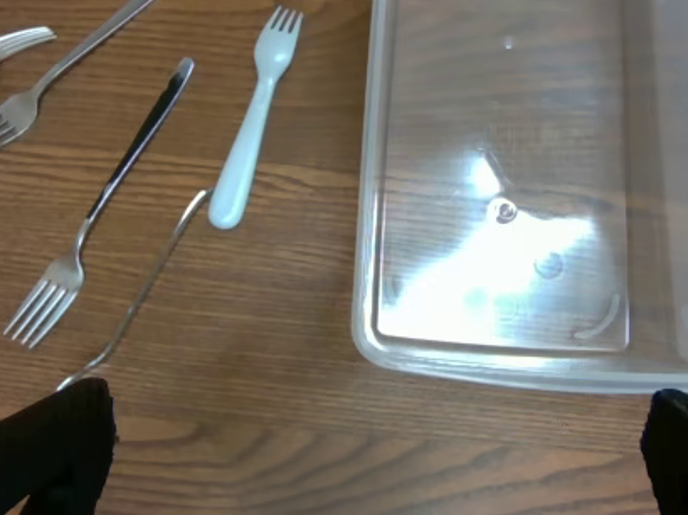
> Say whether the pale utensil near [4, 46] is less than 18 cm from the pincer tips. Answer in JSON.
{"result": false}
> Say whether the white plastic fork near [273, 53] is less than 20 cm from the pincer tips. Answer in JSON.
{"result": false}
